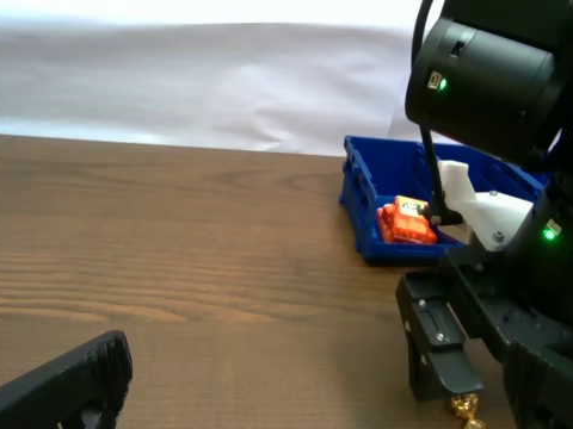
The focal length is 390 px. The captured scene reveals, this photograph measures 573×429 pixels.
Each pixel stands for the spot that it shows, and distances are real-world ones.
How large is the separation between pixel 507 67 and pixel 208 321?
272 mm

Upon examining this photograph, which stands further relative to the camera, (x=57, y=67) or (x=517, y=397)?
(x=57, y=67)

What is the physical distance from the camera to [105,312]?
320mm

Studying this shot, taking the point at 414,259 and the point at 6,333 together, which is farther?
the point at 414,259

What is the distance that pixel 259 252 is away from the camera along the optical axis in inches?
15.85

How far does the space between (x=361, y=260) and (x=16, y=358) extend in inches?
11.79

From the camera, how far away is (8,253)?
37.1 centimetres

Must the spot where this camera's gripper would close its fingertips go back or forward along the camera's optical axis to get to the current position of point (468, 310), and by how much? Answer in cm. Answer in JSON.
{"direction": "forward", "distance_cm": 9.0}

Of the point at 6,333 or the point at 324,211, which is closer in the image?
the point at 6,333

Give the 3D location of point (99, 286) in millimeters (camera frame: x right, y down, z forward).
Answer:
(-161, 63, 343)

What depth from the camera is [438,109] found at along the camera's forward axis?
6.38 inches

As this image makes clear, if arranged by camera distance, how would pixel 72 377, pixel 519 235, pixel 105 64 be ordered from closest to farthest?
pixel 72 377 < pixel 519 235 < pixel 105 64

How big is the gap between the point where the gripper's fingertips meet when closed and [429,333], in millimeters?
116

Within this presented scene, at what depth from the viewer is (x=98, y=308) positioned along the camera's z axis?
32.3 centimetres

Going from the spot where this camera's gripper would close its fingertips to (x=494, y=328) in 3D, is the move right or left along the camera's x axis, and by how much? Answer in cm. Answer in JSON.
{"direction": "right", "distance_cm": 8.8}

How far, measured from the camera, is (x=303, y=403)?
0.865ft

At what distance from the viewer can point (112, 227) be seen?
0.418 meters

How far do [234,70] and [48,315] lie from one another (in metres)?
0.382

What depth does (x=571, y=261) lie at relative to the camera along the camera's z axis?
158mm

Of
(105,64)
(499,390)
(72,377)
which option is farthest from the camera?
(105,64)

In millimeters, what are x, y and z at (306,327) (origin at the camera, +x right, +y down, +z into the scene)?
(17, 94, 321)

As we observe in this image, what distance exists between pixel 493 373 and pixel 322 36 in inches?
17.56

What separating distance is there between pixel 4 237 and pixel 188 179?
0.207 meters

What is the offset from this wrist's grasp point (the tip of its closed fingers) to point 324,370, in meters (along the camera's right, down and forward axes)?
(0.022, 0.080, 0.191)

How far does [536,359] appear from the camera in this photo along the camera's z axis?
0.077 m

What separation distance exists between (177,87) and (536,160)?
506 millimetres

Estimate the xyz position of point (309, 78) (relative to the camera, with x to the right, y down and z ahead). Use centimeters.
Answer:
(3.4, -19.5, 55.1)
